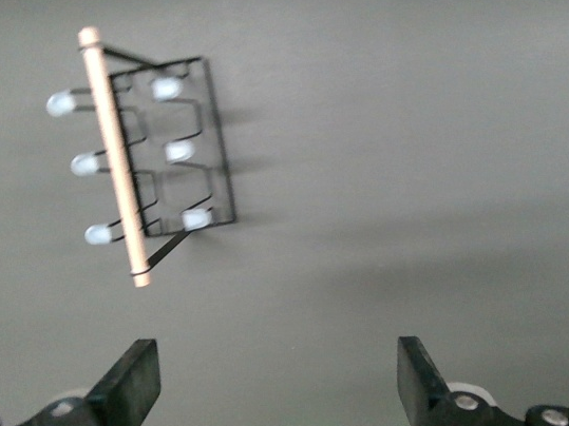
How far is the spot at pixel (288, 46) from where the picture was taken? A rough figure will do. About 539 mm.
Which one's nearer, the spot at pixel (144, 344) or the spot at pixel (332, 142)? The spot at pixel (144, 344).
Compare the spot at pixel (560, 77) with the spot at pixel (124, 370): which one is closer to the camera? The spot at pixel (124, 370).
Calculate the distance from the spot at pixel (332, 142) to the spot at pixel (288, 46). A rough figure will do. About 139 mm.
